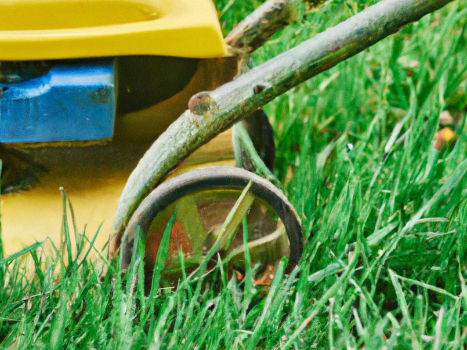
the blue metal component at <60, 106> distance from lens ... 116.8 centimetres.
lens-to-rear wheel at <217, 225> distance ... 114.3 centimetres.
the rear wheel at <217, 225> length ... 18.0 centimetres.
